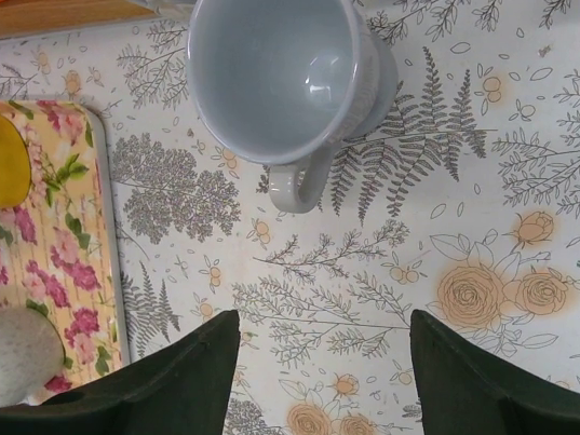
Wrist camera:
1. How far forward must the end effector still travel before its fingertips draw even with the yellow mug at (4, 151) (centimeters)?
23.9 cm
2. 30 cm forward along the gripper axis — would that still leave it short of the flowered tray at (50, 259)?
no
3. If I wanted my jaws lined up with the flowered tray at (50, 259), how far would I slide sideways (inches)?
left by 10.8 in
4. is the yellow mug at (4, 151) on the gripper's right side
no
